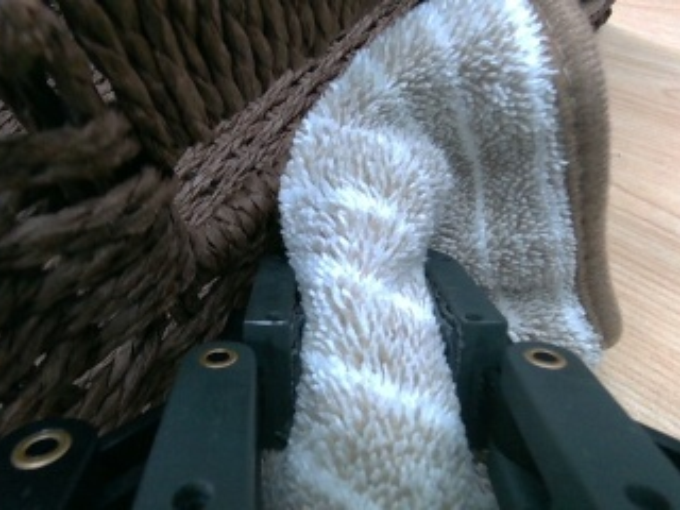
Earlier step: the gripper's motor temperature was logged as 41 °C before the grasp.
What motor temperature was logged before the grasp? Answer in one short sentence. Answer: The motor temperature was logged as 41 °C.
Say which is more distant from the camera: the white terry towel near column 377, row 319 or the spot at pixel column 536, row 436. Answer in a sentence. Answer: Comparing how far the white terry towel near column 377, row 319 and the spot at pixel column 536, row 436 are from the camera, the farther is the white terry towel near column 377, row 319.
Depth estimate for the spot at pixel column 290, row 349, please. I need it in inches. Answer in a sentence. Answer: From the lens, the spot at pixel column 290, row 349 is about 3.0 inches away.
Please identify which of the spot at pixel column 45, row 434 and the spot at pixel column 415, row 58 is nearest the camera. Answer in a sentence. Answer: Looking at the spot at pixel column 45, row 434 and the spot at pixel column 415, row 58, what sits nearer the lens is the spot at pixel column 45, row 434.
How far does the camera sit from the spot at pixel column 366, row 196? I need it in inches. Answer in a sentence. Answer: In this image, the depth of the spot at pixel column 366, row 196 is roughly 3.6 inches.
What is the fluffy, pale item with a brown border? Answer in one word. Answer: Towel
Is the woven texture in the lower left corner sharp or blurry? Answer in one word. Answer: Blurry
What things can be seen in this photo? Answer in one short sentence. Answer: A fluffy pale cloth with a brown edge is held between black gripper fingers, beside a dark brown woven item on a light wooden surface.
